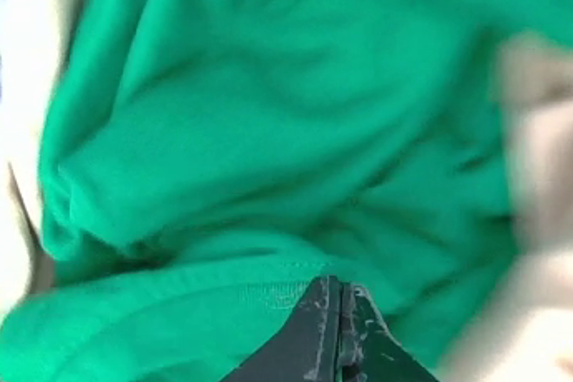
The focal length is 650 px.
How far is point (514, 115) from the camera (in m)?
0.187
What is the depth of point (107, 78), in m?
0.177
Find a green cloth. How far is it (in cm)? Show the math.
Location: (273, 117)
Edge pixels: (73, 46), (503, 144)
Size in pixels = √((503 − 73)² + (144 − 46)²) = 441 px
Physical size ≈ 12.3 cm
Depth = focal length × physical size / size in pixels = 650 × 12.3 / 441 = 18.1 cm
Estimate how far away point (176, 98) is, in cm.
17.5
